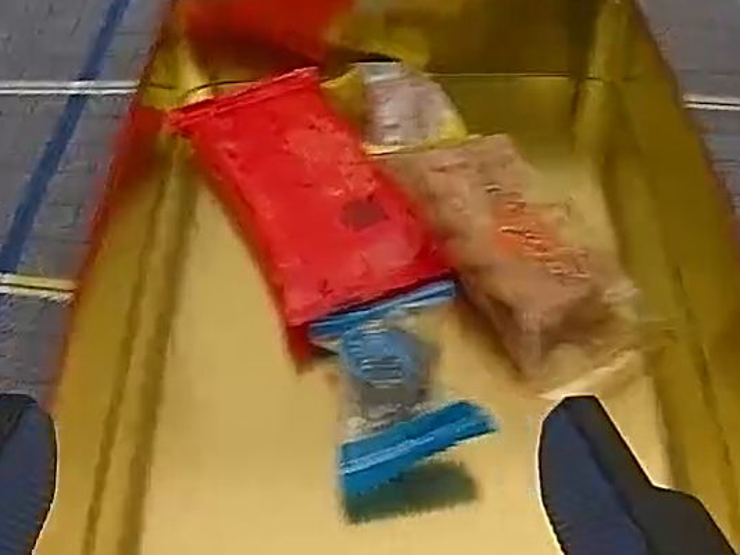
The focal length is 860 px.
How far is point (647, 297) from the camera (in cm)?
25.9
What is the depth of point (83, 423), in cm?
21.5
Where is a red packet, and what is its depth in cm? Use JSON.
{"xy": [331, 231], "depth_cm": 27.2}
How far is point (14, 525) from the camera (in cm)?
9.3
